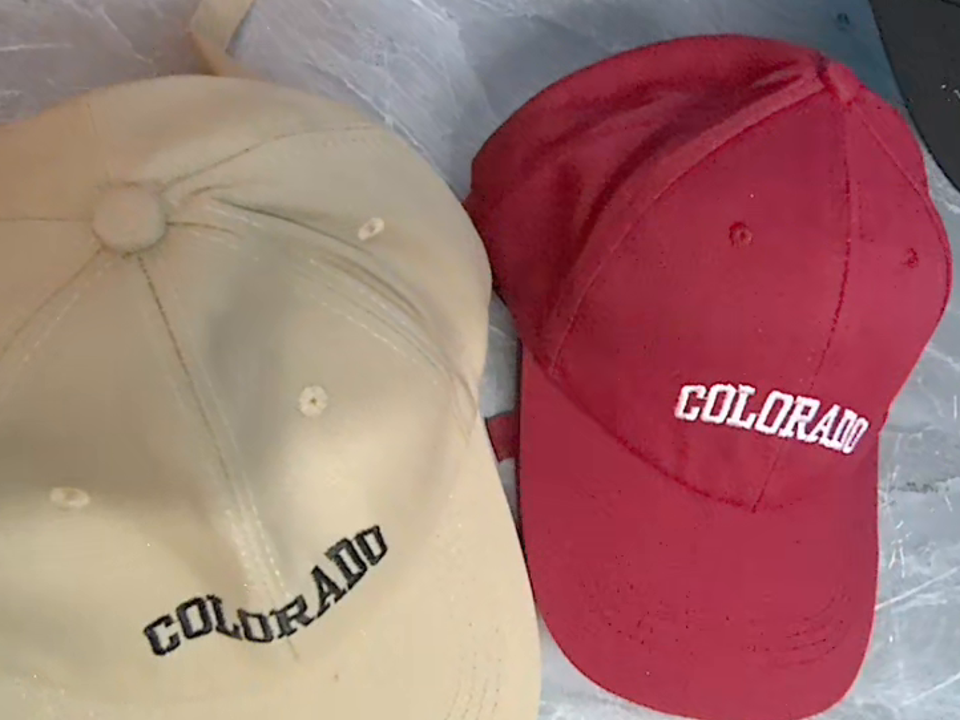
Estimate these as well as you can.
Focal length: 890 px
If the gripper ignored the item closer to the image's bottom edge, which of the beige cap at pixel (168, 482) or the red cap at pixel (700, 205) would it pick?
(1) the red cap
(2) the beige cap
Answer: (1) the red cap
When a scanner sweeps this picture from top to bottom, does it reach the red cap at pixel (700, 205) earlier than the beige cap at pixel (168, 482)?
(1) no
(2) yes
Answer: (2) yes
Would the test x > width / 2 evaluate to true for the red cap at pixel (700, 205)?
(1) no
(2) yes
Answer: (2) yes
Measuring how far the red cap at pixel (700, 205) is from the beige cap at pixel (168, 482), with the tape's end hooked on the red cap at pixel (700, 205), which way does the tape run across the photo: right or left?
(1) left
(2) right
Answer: (1) left
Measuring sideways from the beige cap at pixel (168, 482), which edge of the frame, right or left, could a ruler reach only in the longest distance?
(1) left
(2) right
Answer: (2) right
